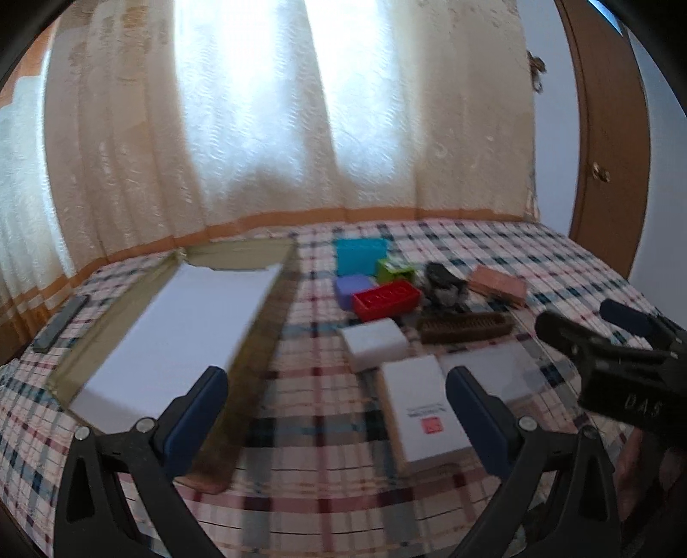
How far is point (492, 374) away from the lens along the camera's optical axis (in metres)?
0.163

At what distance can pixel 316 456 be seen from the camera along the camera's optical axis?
144 mm

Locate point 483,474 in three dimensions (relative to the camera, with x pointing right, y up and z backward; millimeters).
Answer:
(92, -114, -116)

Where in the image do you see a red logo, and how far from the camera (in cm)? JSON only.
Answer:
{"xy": [433, 426], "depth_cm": 13.1}

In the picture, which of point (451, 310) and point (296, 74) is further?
point (296, 74)

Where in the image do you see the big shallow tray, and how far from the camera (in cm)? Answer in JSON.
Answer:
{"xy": [253, 344], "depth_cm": 18.1}

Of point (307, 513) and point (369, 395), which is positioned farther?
point (369, 395)

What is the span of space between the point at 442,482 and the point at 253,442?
0.414ft

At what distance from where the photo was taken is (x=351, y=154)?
43.0 centimetres

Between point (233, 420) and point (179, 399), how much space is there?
0.078 meters

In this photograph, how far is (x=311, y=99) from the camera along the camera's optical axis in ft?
1.145

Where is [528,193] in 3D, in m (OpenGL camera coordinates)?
(0.507, 0.264, -0.515)

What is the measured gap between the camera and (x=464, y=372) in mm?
95

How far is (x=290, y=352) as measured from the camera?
22.6cm

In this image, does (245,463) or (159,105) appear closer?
(245,463)

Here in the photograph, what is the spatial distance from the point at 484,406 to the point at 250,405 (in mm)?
152

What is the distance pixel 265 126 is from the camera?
39.8cm

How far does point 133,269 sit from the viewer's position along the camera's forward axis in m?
0.427

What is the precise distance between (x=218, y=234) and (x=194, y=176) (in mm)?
132

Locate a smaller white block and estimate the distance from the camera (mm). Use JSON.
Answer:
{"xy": [376, 344], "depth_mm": 201}
